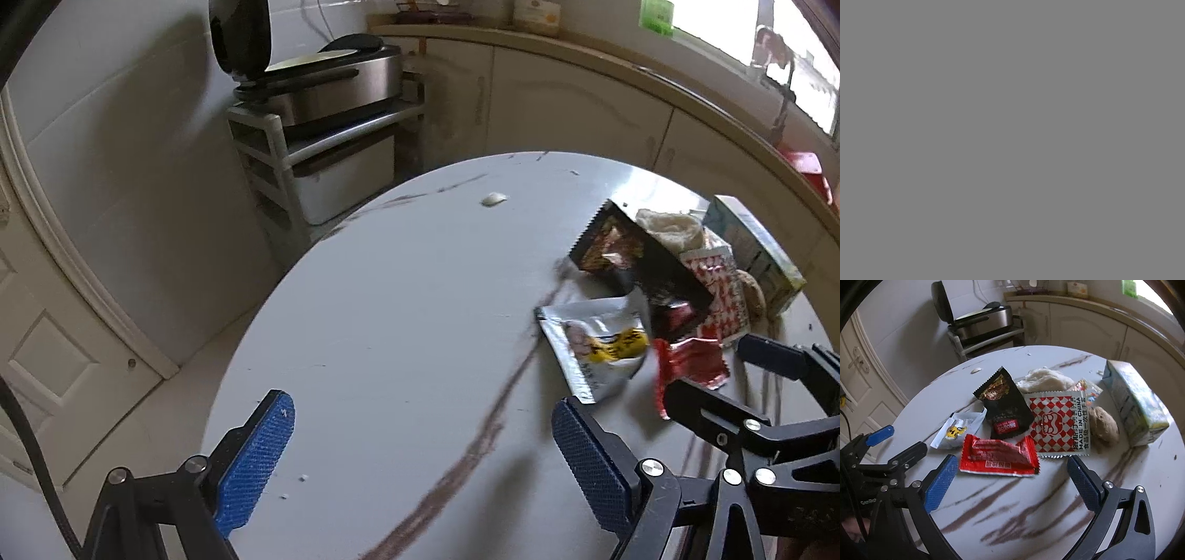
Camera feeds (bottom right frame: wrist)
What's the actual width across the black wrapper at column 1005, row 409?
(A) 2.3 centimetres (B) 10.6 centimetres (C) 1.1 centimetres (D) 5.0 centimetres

D

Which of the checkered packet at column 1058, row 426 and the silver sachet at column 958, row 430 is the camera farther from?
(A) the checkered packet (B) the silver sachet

B

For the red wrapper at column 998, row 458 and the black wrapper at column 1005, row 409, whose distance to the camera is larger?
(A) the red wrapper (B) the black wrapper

B

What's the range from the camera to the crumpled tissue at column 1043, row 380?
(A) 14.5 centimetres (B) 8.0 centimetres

A

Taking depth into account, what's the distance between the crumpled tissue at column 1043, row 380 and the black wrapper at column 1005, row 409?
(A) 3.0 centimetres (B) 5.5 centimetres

B

